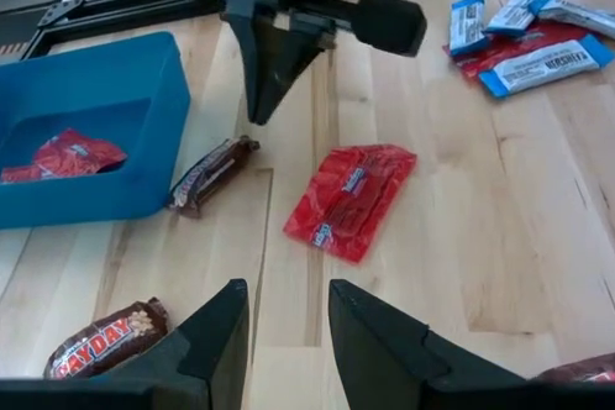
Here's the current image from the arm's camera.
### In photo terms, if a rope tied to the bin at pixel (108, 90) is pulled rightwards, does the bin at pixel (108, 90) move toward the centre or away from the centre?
Toward the centre.

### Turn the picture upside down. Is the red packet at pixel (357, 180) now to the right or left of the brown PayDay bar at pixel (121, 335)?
Left.

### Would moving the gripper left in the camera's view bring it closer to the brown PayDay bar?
Yes.

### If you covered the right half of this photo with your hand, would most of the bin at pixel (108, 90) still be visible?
Yes.

